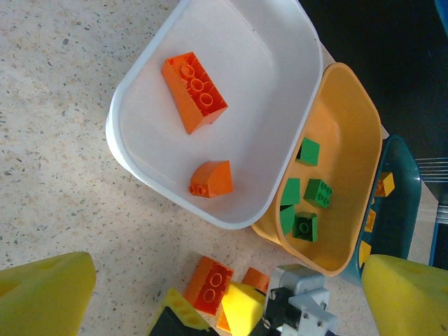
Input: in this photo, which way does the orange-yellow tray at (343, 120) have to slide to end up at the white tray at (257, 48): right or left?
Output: left
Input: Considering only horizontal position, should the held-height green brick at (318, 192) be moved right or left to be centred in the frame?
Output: left
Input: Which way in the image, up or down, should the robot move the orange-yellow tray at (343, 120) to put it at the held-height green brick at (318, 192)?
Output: down
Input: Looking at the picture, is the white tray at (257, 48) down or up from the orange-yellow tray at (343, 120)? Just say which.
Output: up
